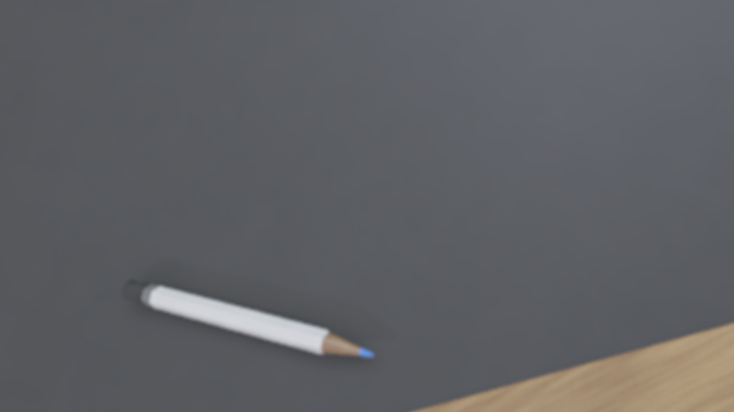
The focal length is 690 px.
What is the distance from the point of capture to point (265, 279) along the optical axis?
10.03 inches

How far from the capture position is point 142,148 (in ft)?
0.948

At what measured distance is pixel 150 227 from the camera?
0.281m

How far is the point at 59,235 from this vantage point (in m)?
0.301

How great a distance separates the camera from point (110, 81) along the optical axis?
30.2cm

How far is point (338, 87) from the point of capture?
0.830ft

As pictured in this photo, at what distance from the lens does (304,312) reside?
0.246 meters

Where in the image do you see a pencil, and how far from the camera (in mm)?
(239, 320), 248 mm

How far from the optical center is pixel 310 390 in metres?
0.241
